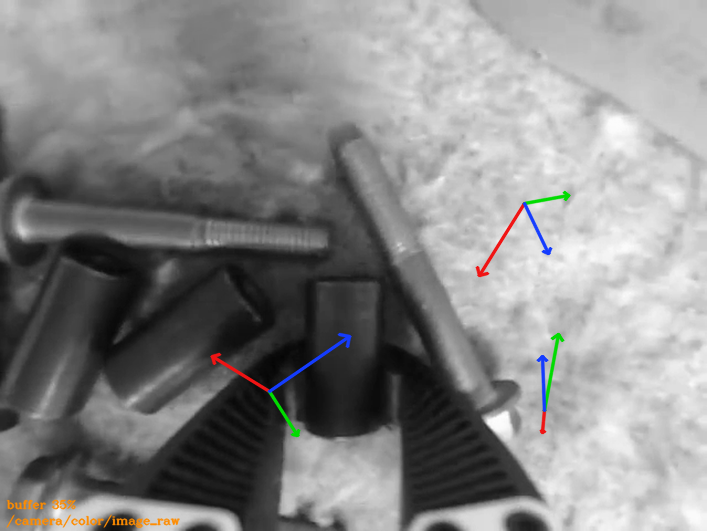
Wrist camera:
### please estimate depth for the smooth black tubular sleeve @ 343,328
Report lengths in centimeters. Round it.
10

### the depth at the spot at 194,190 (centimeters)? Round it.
11

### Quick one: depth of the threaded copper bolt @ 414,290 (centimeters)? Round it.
11

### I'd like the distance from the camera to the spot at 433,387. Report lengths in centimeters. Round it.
10

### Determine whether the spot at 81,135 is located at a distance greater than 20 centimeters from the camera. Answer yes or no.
no

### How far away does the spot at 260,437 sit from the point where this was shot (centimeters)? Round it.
9

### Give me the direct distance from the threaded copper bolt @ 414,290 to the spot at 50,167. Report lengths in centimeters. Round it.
8

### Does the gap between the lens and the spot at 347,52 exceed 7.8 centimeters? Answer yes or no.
yes

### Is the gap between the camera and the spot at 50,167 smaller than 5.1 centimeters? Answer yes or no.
no

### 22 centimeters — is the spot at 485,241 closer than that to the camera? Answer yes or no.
yes

